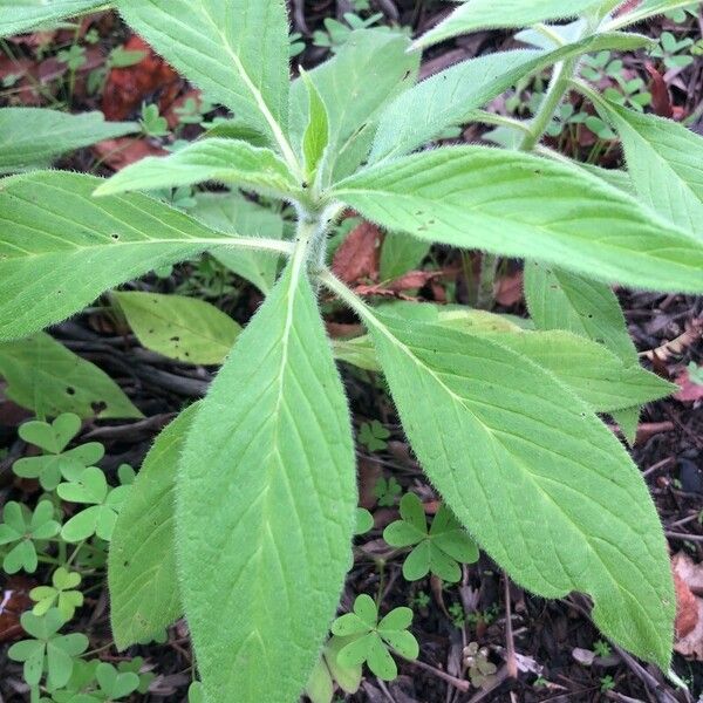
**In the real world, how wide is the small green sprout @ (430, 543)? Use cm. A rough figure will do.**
3 centimeters

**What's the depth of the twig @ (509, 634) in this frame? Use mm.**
432 millimeters

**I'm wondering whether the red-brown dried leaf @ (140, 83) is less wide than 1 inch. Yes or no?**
No

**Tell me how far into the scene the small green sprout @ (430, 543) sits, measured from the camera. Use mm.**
415 millimeters

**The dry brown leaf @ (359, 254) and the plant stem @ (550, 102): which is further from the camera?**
The dry brown leaf

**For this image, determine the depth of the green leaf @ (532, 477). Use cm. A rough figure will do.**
34 centimeters

